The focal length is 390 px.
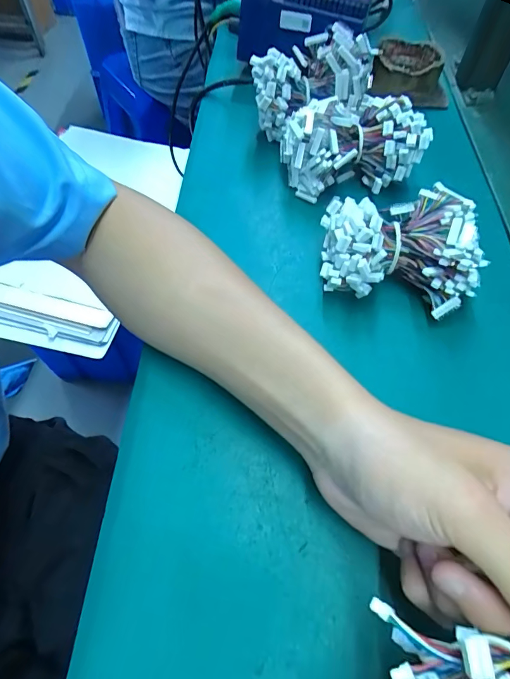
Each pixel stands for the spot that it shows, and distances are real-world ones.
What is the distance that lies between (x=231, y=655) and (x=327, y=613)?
0.054m

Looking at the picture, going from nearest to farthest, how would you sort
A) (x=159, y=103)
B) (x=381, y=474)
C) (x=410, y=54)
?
(x=381, y=474) < (x=410, y=54) < (x=159, y=103)

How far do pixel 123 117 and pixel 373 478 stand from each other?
133.3 cm

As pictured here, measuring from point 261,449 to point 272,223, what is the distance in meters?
0.206

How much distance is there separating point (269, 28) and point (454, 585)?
62.0 cm

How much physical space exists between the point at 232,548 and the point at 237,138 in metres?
0.419

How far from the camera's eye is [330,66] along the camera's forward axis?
1.228 ft

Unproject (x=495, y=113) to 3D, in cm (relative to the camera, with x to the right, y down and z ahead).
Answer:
(29.6, -27.8, 48.0)

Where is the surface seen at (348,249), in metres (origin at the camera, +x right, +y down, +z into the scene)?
(0.069, -0.066, 0.287)

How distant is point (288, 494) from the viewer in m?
0.239

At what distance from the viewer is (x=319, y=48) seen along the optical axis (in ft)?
1.241

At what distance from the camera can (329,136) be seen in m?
0.334

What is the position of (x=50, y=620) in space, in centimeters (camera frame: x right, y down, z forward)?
(-15.3, 21.1, 29.2)

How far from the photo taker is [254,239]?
0.360 metres

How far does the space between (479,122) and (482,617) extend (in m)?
0.527

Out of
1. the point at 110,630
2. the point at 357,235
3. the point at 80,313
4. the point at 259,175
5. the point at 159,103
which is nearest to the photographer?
the point at 110,630

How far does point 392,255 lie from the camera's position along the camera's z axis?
0.984 ft

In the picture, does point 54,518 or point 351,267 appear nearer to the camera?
point 351,267

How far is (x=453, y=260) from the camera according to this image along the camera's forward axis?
278 millimetres

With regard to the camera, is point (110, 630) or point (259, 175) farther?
point (259, 175)

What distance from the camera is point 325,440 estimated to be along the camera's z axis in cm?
19.4

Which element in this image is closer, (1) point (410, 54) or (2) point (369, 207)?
(2) point (369, 207)

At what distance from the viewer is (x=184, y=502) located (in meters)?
0.236
